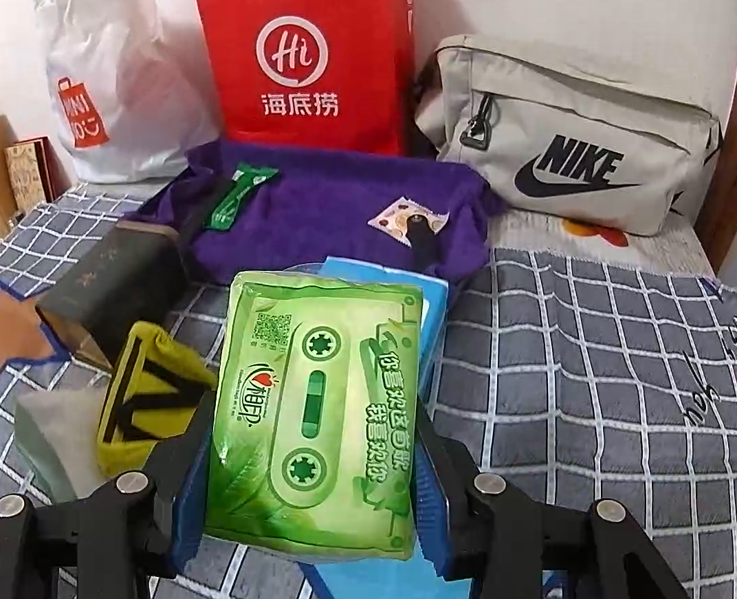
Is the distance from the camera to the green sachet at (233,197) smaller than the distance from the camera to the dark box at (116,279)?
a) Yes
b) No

b

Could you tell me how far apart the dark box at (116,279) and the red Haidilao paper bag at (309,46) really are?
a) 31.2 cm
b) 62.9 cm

a

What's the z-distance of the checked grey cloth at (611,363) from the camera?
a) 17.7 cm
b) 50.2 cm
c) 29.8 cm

c

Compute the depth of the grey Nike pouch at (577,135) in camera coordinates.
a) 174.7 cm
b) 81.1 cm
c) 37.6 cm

c

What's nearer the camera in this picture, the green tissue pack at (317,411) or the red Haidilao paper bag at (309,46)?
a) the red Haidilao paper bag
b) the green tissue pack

b

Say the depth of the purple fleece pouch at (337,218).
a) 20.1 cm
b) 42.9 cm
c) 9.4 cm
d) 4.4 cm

b

